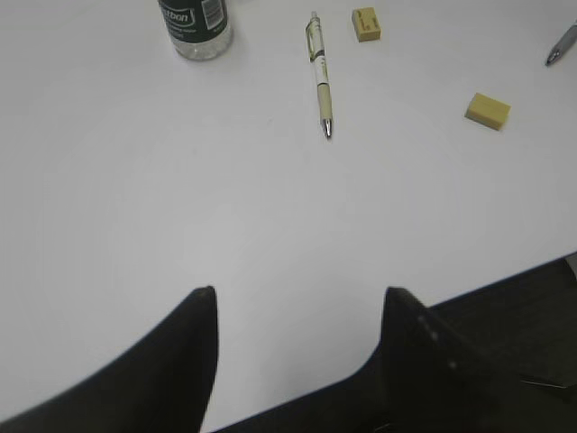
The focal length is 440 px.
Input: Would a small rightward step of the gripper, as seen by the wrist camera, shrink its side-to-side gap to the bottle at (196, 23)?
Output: no
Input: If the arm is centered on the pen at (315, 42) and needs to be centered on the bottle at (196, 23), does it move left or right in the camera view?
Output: left
